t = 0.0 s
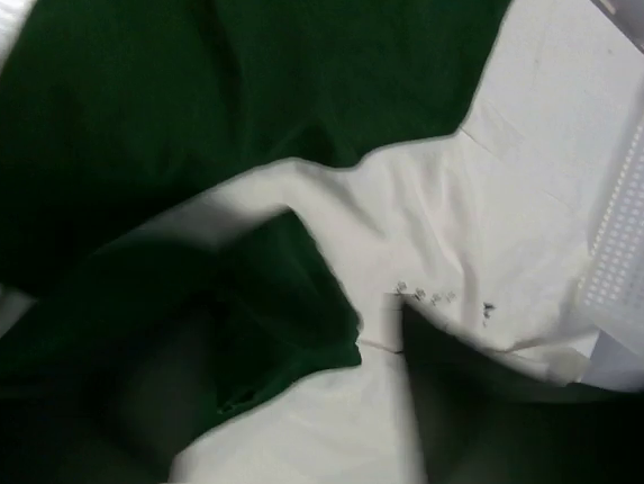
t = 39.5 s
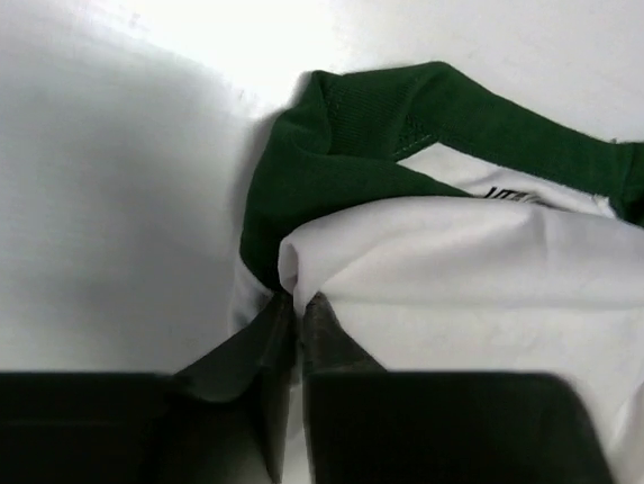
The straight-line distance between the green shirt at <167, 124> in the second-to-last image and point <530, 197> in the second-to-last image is 35.7 cm.
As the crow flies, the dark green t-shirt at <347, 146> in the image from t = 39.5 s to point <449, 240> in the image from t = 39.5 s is 5.4 cm.
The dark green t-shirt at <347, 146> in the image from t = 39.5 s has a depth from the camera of 14.8 cm.
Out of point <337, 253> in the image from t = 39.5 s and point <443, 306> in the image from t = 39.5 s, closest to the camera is point <337, 253> in the image from t = 39.5 s.
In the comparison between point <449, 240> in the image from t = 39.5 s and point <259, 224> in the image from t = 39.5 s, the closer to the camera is point <259, 224> in the image from t = 39.5 s.
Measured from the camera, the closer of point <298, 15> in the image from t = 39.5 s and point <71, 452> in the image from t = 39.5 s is point <71, 452> in the image from t = 39.5 s.
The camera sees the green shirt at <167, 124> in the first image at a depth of 19.5 cm.
